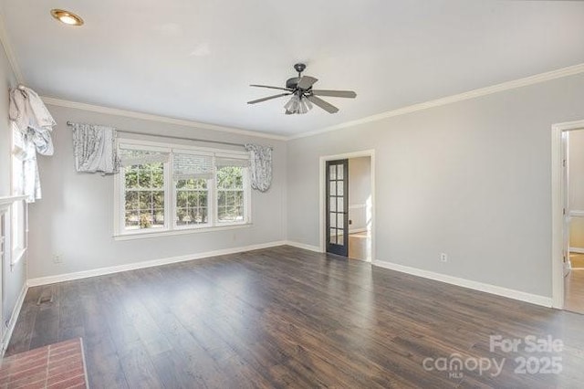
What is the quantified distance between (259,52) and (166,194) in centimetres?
349

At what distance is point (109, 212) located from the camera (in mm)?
4637

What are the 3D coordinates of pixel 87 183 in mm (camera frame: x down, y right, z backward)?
(-181, -3244, -4465)

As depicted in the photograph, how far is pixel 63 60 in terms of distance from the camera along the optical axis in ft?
9.70

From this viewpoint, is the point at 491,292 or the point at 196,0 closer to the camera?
the point at 196,0

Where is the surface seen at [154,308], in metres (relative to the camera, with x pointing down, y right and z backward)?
(1.31, -1.59, -3.26)

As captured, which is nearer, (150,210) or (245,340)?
(245,340)

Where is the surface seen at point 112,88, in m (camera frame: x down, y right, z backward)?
(-1.40, -2.36, -3.71)

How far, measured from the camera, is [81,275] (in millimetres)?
4379

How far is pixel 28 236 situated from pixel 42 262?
1.41 feet

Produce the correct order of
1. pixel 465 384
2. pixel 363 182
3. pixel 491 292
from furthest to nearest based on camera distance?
pixel 363 182, pixel 491 292, pixel 465 384

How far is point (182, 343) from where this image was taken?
2.51 metres

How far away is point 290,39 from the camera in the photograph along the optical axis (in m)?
2.53

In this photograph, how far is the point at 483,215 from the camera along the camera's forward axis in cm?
381

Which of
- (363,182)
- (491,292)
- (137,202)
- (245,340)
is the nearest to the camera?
(245,340)

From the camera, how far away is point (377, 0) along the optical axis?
202cm

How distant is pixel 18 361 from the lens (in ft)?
7.48

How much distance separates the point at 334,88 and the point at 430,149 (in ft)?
6.06

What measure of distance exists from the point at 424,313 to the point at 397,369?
1.17m

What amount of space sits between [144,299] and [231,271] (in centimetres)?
145

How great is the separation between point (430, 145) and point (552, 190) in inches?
61.6

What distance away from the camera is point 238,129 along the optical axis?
6090 millimetres
